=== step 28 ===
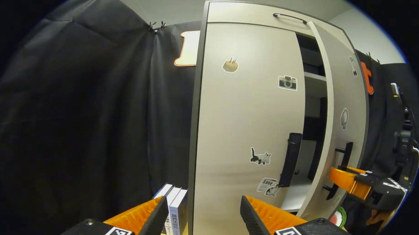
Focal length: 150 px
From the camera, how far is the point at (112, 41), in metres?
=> about 0.46 meters
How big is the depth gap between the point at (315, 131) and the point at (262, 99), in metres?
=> about 0.24 meters
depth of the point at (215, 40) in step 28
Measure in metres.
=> about 0.33 meters
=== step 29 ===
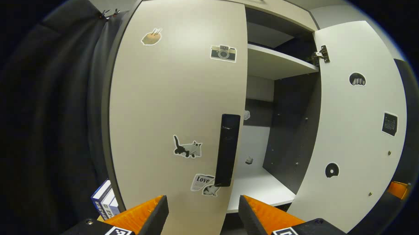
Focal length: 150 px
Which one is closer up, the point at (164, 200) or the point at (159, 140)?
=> the point at (164, 200)
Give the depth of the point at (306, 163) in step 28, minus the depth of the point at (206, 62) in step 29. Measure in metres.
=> 0.30 meters
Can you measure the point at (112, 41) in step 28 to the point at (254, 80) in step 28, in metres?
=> about 0.62 meters
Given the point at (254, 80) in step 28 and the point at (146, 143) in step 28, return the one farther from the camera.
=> the point at (146, 143) in step 28
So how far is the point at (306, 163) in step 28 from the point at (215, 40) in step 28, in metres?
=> about 0.67 meters
